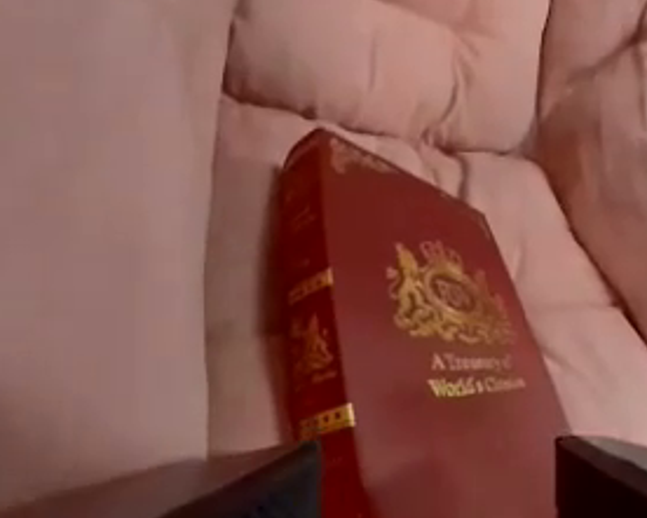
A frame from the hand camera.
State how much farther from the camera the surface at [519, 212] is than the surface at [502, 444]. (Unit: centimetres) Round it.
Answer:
Approximately 17 cm
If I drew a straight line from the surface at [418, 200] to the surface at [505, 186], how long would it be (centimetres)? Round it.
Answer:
Approximately 17 cm
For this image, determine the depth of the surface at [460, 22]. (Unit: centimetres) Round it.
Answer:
Approximately 34 cm
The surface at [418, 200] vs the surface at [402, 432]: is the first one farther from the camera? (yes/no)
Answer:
Yes
